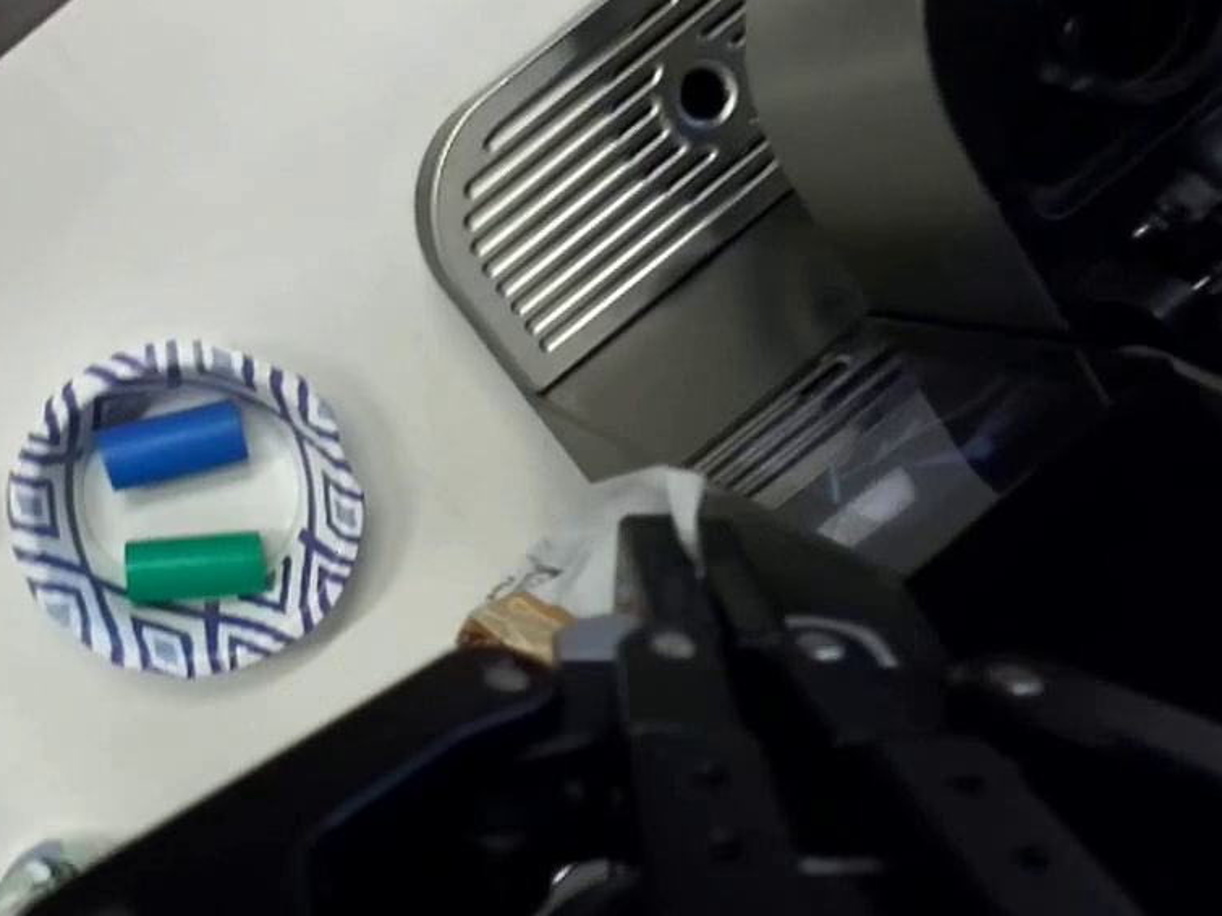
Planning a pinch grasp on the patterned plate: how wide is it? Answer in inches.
5.7
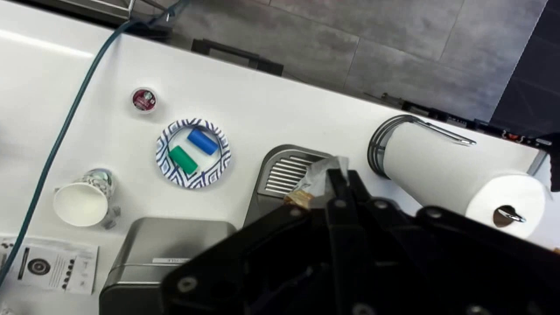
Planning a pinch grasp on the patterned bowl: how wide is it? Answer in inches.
5.8
